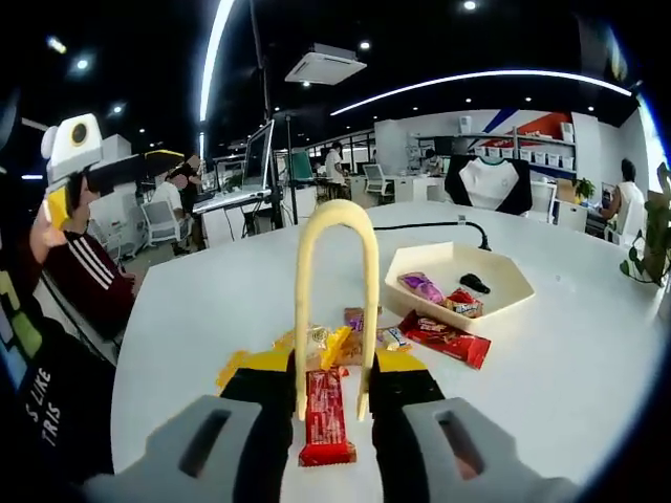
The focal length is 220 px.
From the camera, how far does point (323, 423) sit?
0.355 feet

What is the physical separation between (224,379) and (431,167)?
15.195 ft

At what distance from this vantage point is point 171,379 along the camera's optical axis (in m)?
0.144

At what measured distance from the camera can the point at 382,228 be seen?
0.524 m

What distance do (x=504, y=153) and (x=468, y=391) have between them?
5038 millimetres

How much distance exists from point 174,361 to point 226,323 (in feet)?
0.282

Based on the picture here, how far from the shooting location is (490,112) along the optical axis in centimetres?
329.0

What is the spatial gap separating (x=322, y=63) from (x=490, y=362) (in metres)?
3.315

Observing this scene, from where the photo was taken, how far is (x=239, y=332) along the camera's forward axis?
0.730ft

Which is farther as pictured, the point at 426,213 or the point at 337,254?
the point at 426,213

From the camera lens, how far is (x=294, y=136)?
5.849 ft

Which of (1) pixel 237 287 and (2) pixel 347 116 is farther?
(2) pixel 347 116

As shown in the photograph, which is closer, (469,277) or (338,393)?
(338,393)

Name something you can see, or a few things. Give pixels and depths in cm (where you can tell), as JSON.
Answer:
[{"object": "tong", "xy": [305, 275]}, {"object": "white worktop", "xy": [211, 304], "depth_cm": 28.0}]

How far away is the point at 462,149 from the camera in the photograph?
2.984 meters

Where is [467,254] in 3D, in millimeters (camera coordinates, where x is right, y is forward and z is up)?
(227, 322, -8)

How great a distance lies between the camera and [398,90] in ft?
10.546

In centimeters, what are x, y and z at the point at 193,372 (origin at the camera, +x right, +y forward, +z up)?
(-13.6, 15.9, -12.1)
